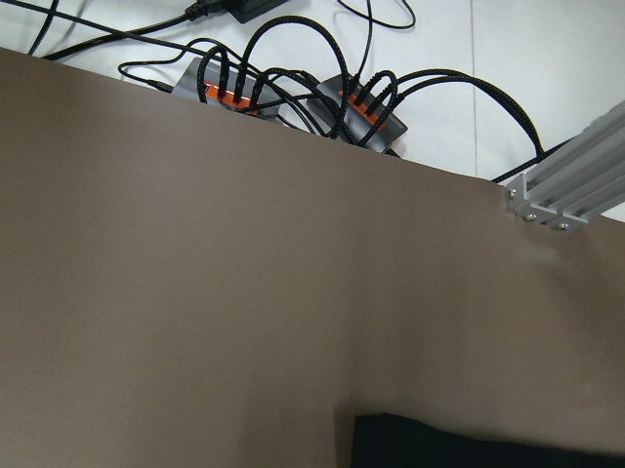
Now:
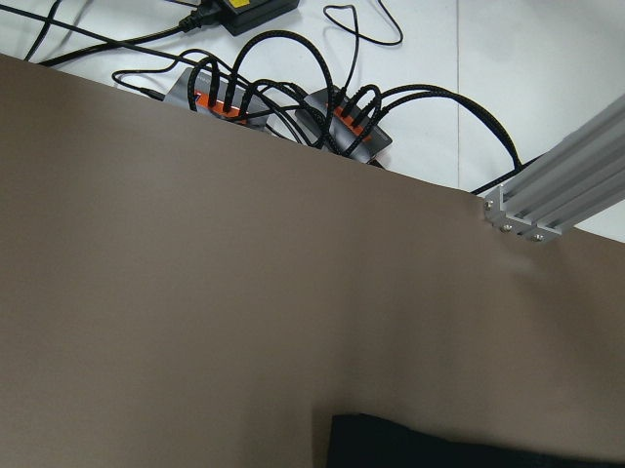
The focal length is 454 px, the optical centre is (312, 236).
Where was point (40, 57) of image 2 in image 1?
[44, 50]
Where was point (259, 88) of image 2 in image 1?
[270, 77]
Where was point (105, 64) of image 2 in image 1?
[111, 56]
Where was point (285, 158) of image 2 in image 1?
[299, 150]
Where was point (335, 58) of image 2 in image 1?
[346, 43]
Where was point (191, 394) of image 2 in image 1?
[210, 397]
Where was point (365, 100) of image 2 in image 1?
[380, 87]
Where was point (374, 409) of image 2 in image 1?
[398, 408]
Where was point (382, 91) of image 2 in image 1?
[397, 76]
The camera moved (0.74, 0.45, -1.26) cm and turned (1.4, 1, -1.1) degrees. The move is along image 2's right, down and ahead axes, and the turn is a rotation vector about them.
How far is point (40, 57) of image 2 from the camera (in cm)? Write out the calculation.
Match in image 1: (44, 50)
Lens distortion: small
Without the rotation = (44, 50) rotated by (-1.4, -1, 1.1) degrees = (39, 56)
Shift in x = 39 - 40 = -1 px, too small to triangulate
Depth by eye ≈ 44.4 cm
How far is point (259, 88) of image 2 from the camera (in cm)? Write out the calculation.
Match in image 1: (270, 77)
Lens distortion: small
Without the rotation = (270, 77) rotated by (-1.4, -1, 1.1) degrees = (265, 88)
Shift in x = 265 - 259 = 6 px, too small to triangulate
Depth by eye ≈ 49.9 cm
